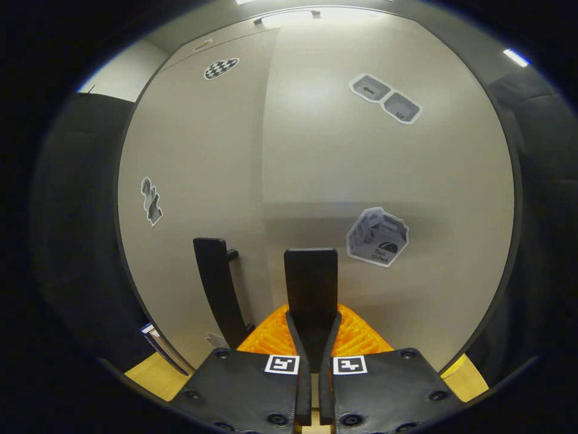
What's the range from the camera to pixel (359, 159)?
(A) 79 millimetres (B) 131 millimetres

(B) 131 millimetres

How far does pixel (273, 113) lie from the point of view of this shot?
(A) 94 millimetres (B) 143 millimetres (C) 61 millimetres (D) 218 millimetres

(B) 143 millimetres

Report the point-to-point distance between pixel (392, 277) and pixel (477, 274).
(A) 103 millimetres (B) 56 millimetres

(A) 103 millimetres

Does pixel (236, 212) appear deeper in the image than pixel (431, 227)?
(A) No (B) Yes

(B) Yes

How far away from the viewer does pixel (392, 277) sit?
(A) 133 millimetres (B) 77 millimetres

(A) 133 millimetres

Need depth of pixel (428, 91) from the camera.
(A) 74 millimetres (B) 109 millimetres

(B) 109 millimetres

what is distance of pixel (477, 274) to the camera
(A) 62 millimetres (B) 113 millimetres

(B) 113 millimetres

